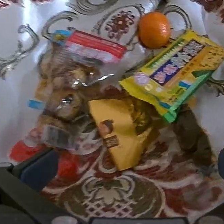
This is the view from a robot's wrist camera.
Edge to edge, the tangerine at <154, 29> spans 0.04 metres.
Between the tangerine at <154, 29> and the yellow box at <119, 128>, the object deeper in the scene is the tangerine.
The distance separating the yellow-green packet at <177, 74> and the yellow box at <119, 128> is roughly 0.07 metres.
